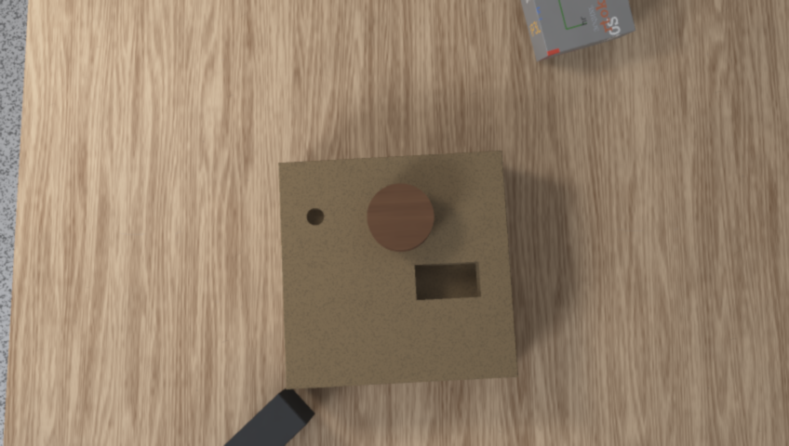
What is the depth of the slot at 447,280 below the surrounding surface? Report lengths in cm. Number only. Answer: 2
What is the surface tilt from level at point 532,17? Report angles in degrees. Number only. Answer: 89
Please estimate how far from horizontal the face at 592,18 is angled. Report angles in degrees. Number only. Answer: 13
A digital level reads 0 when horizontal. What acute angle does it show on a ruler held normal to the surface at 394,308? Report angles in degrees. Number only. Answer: 90
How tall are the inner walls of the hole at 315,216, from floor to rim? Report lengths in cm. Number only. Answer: 1
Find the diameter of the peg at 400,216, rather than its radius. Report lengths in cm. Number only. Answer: 5
